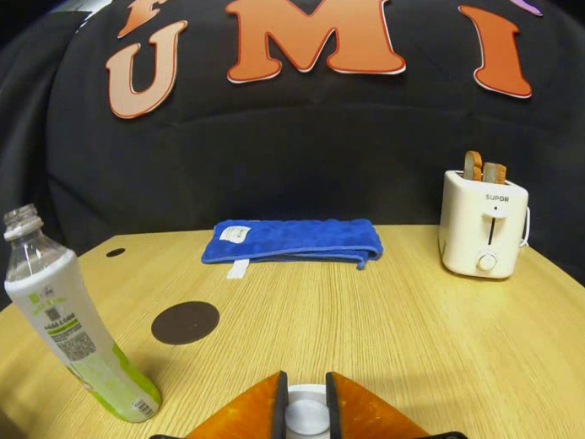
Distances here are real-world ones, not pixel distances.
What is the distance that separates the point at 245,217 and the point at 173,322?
40.3cm

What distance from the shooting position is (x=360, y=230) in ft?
1.840

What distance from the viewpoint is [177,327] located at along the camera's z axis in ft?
1.005

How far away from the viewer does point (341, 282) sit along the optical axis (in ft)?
1.330

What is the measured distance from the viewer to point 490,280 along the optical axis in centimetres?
34.3

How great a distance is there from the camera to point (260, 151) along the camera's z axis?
60.3cm

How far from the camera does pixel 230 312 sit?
1.119 feet

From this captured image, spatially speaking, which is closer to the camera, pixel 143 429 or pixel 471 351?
pixel 143 429

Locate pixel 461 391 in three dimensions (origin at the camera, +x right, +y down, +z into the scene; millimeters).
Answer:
(155, 169, 161)

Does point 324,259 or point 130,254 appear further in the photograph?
point 130,254

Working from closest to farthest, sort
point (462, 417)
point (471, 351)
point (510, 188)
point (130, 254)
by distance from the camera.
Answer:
point (462, 417) < point (471, 351) < point (510, 188) < point (130, 254)

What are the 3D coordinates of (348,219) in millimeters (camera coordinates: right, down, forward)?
(134, -3, 645)

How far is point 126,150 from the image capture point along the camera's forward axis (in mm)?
633

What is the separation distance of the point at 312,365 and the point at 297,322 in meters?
0.082

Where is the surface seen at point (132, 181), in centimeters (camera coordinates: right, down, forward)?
(-45.4, -13.8, 67.7)

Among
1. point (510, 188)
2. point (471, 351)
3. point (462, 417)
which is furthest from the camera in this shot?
point (510, 188)

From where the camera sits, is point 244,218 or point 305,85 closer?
point 305,85

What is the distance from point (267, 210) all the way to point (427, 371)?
537 millimetres

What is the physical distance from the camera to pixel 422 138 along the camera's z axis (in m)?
0.523

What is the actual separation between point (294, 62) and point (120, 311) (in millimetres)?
632

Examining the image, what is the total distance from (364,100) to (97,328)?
0.600 m

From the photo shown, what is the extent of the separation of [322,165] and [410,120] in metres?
0.230

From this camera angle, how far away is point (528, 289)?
294 mm
